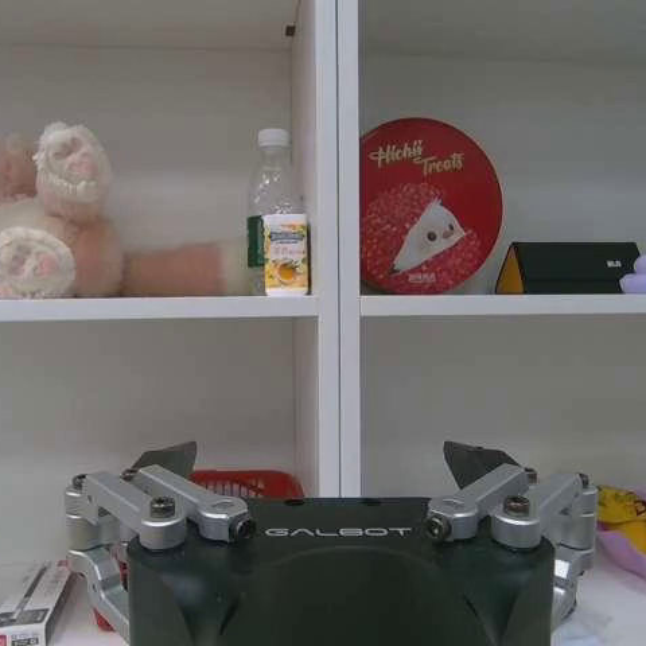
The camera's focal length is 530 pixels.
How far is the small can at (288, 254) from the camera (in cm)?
50.5
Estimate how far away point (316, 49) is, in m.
0.46
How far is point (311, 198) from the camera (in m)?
0.51
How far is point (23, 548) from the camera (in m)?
0.69
